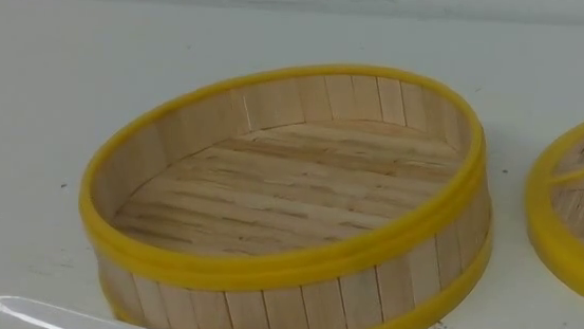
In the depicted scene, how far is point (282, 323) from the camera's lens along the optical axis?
45.0cm

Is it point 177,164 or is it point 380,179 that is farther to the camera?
point 177,164

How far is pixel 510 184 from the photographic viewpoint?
1.902ft

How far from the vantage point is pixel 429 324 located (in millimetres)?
474

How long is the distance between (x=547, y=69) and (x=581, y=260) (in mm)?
277

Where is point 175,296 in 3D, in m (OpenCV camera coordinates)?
(-0.055, 0.063, 0.461)

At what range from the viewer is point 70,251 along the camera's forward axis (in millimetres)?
602

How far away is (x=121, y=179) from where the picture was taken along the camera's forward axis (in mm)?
570

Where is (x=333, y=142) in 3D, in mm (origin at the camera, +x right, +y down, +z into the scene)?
(26, -14, 610)

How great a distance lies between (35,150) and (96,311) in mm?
231

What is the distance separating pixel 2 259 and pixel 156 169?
4.26 inches

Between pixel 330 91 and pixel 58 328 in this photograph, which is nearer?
pixel 58 328

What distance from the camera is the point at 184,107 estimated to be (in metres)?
0.61

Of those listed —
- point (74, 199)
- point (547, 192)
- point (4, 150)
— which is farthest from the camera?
point (4, 150)

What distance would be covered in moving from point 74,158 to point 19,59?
0.23m

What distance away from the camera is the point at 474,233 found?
1.591 feet

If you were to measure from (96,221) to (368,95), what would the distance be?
200 millimetres

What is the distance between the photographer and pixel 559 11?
78.9 cm

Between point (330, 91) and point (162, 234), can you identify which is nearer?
point (162, 234)

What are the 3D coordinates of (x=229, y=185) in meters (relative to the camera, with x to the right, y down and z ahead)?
(-0.037, 0.013, 0.581)

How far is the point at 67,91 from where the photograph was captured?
2.714 ft

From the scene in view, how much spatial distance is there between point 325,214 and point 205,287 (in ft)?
0.35

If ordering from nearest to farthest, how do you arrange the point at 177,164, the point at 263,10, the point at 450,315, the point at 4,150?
the point at 450,315 < the point at 177,164 < the point at 4,150 < the point at 263,10
